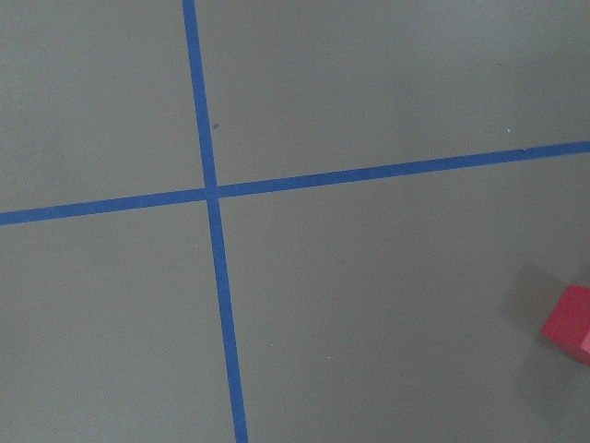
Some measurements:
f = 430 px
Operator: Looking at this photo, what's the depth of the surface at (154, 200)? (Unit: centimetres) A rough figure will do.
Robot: 36
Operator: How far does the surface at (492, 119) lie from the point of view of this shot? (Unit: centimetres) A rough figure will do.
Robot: 37
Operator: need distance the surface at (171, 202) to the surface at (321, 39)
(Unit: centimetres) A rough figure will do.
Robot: 19
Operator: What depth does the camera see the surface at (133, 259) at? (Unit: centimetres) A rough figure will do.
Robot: 35
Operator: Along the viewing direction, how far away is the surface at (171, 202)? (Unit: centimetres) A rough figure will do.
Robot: 36
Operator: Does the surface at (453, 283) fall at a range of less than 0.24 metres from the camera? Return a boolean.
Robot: false
